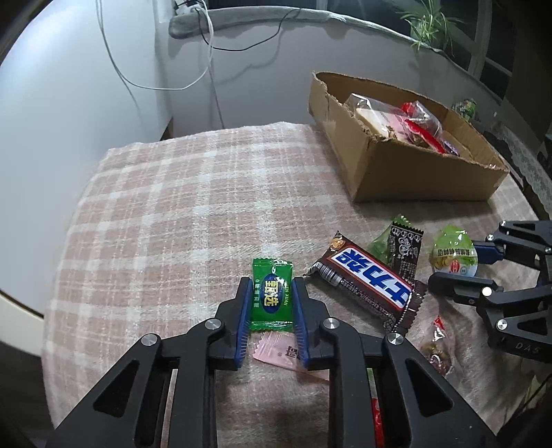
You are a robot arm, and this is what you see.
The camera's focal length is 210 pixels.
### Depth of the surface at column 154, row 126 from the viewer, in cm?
About 42.3 cm.

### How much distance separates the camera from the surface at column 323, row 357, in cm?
About 6.5 cm.

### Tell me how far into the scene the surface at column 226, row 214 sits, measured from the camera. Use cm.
About 15.7 cm.

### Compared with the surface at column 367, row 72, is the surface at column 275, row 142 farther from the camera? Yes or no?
No.

